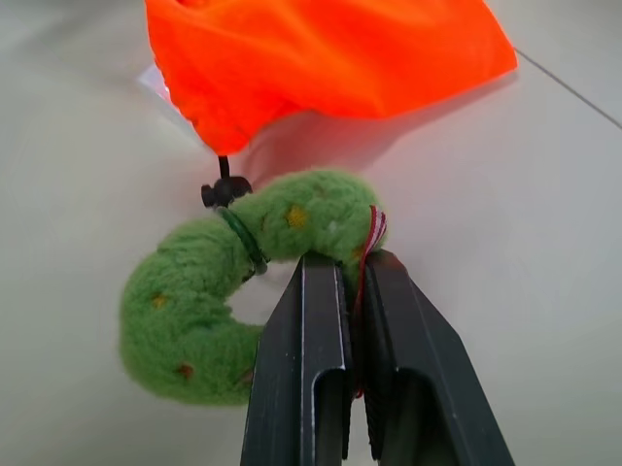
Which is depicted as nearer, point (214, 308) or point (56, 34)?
point (214, 308)

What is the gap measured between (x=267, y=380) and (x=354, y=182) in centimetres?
4.9

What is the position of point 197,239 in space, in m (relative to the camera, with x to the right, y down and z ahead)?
(-0.027, 0.002, 0.093)

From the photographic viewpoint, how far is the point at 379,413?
0.066 meters

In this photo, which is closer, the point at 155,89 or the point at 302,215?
the point at 302,215

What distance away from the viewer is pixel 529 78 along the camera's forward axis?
229 millimetres

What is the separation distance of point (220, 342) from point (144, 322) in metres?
0.017

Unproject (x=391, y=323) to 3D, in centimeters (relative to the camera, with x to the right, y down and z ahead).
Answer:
(1.4, 1.6, 6.6)

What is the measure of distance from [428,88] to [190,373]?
0.593 feet

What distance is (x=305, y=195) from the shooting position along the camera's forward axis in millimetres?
90

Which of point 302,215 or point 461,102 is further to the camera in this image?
point 461,102

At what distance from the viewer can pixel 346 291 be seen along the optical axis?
8.5cm

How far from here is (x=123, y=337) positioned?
0.084 m

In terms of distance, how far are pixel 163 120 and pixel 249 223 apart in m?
0.125

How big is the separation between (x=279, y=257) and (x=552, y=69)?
23.7 centimetres

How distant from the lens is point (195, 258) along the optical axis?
0.296 feet

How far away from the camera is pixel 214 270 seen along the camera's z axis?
0.091 m

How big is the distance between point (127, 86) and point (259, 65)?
0.296 ft

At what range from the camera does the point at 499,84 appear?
0.737ft

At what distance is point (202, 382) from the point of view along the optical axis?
0.081 metres

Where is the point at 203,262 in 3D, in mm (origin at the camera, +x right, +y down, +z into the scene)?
(-24, 7, 90)
